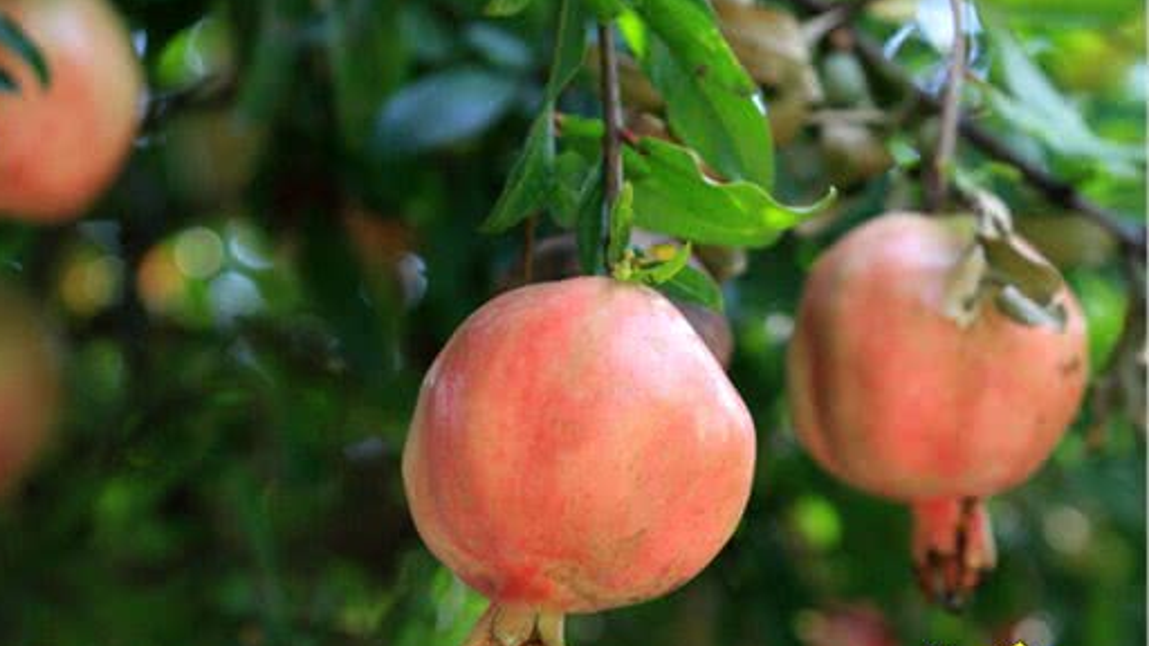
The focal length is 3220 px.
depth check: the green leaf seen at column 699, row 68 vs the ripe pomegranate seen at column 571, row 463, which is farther green leaf
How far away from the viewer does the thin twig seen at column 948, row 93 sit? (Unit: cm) 91.6
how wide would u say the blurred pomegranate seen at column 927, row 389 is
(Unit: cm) 8.2
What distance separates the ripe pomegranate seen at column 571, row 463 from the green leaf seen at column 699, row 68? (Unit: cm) 15.6
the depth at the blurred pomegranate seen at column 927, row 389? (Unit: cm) 85.2
